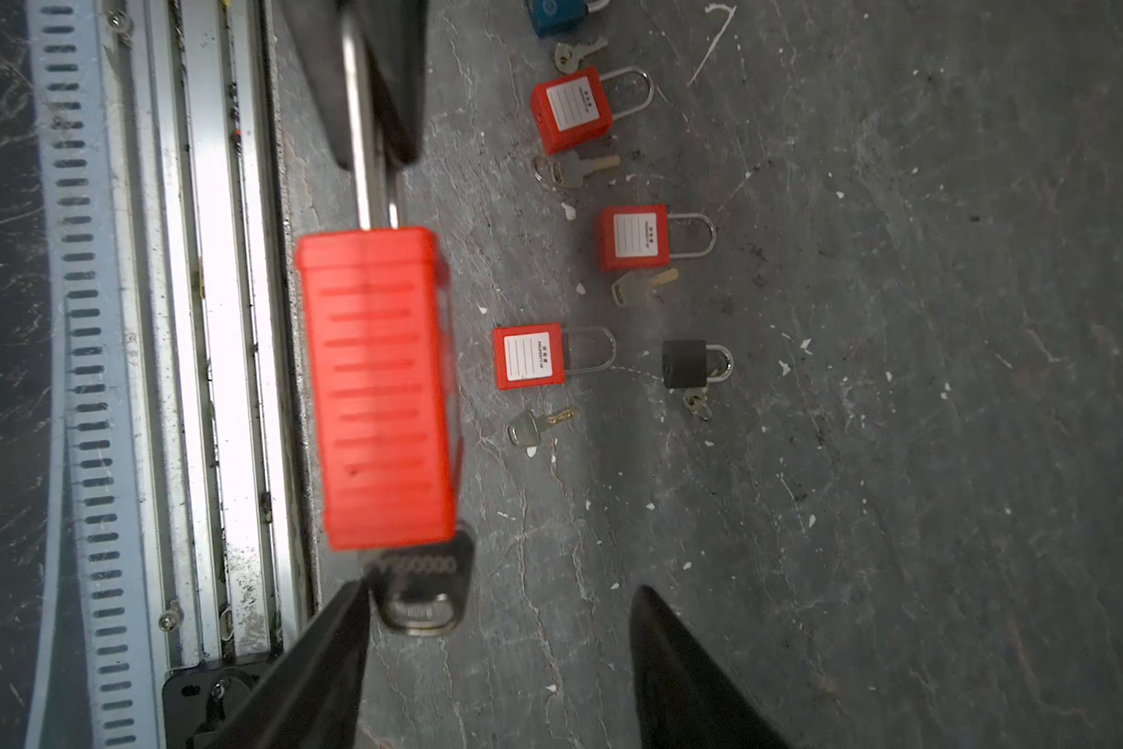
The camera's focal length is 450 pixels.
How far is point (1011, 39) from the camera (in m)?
0.368
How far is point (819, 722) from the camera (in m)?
0.347
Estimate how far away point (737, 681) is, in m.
0.338
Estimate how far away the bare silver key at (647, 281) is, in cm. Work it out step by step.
Physical size ≈ 5.0 cm
Endpoints: (614, 298), (675, 268)
Size in pixels = √((675 - 614)² + (298 - 268)²) = 68 px
Distance = focal length × physical size / size in pixels = 450 × 5.0 / 68 = 33.1 cm
